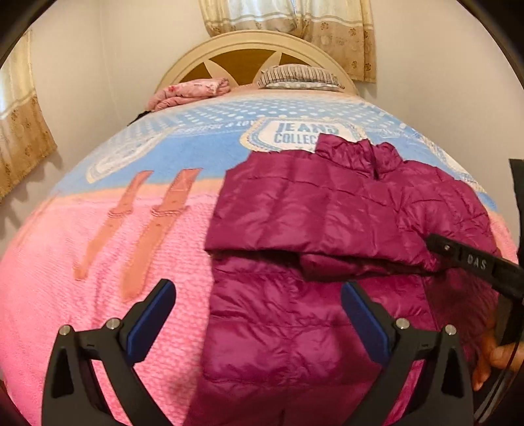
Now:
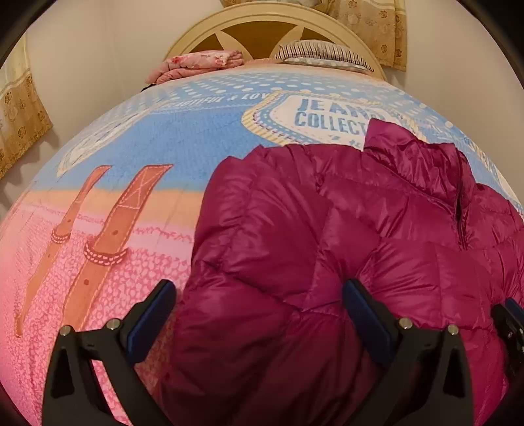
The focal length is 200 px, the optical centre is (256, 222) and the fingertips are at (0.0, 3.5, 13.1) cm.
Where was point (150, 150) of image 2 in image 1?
[180, 161]
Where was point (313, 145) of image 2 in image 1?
[280, 151]
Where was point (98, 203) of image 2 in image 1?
[152, 191]
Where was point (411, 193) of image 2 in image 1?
[338, 169]
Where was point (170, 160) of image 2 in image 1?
[199, 166]
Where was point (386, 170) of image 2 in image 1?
[325, 161]
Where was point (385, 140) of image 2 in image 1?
[325, 145]
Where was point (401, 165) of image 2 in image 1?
[334, 157]
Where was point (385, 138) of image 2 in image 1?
[325, 143]
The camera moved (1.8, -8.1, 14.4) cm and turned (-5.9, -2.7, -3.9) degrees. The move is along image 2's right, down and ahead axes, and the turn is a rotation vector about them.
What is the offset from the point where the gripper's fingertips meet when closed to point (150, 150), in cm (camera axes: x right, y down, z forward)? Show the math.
Same point in image 1: (180, 161)
Lens distortion: too large to triangulate
Depth ≈ 24.3 cm
Right of the camera ≈ -15.1 cm
Down from the camera ≈ -10.2 cm
From the fingertips = (right, down, depth) − fingertips = (-15.1, -10.2, 24.3) − (0.0, 3.5, 13.1) = (-15.1, -13.7, 11.2) cm
Between the fingers? no
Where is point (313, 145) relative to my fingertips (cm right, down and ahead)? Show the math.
Same point in image 1: (280, 151)
Lens distortion: too large to triangulate
Depth ≈ 15.2 cm
Right of the camera ≈ 4.7 cm
Down from the camera ≈ -6.4 cm
From the fingertips = (right, down, depth) − fingertips = (4.7, -6.4, 15.2) − (0.0, 3.5, 13.1) = (4.7, -9.9, 2.1) cm
Between the fingers? no
